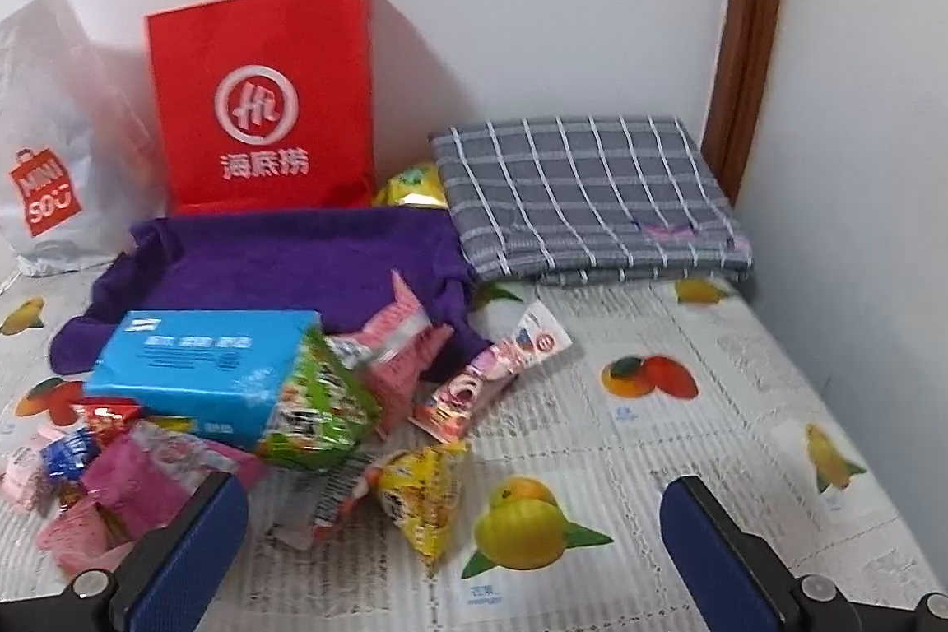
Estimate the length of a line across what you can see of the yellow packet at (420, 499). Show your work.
True size ≈ 4.2 cm
Opposite edges: (375, 492), (456, 506)
Size in the image = √((456 − 375)² + (506 − 492)²) = 82 px
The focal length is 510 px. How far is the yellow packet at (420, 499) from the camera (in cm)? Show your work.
Depth = focal length × true size ÷ size in the image = 510 × 4.2 ÷ 82 = 26.1 cm
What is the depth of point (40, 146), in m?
0.37
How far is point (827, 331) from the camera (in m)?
0.48
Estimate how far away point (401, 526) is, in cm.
25.0
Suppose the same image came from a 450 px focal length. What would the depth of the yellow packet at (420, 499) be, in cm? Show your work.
Depth = focal length × true size ÷ size in the image = 450 × 4.2 ÷ 82 = 23.0 cm
